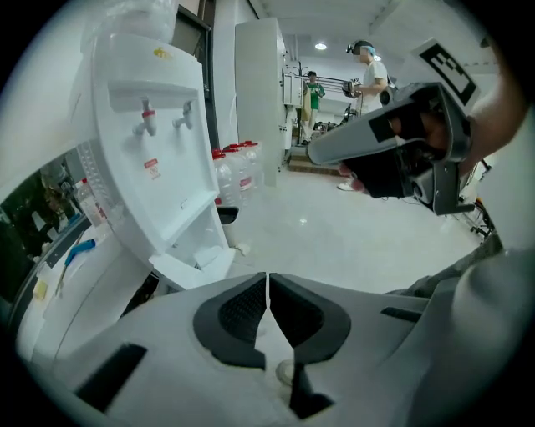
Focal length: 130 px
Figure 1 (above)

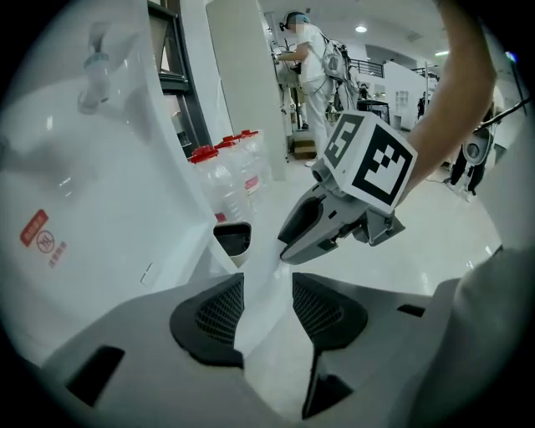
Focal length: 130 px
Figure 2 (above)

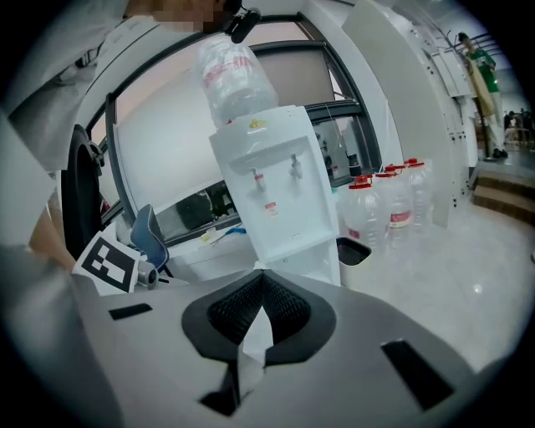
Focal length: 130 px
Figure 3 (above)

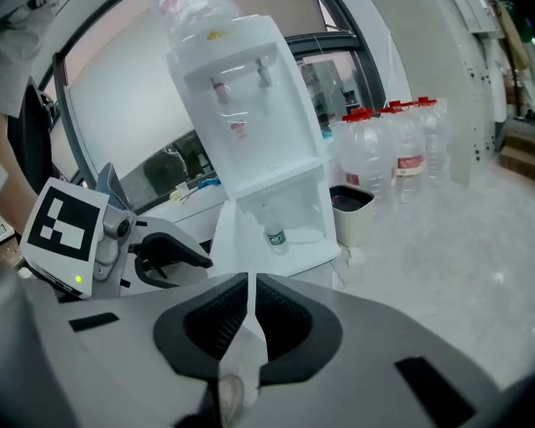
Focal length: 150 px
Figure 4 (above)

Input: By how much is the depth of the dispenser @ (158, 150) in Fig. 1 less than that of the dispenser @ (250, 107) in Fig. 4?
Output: 10.3 centimetres
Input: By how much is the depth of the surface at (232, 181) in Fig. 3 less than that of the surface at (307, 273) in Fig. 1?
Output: 24.5 centimetres
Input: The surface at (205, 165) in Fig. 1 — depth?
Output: 37.2 centimetres
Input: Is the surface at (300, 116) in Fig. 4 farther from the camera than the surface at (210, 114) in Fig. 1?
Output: no
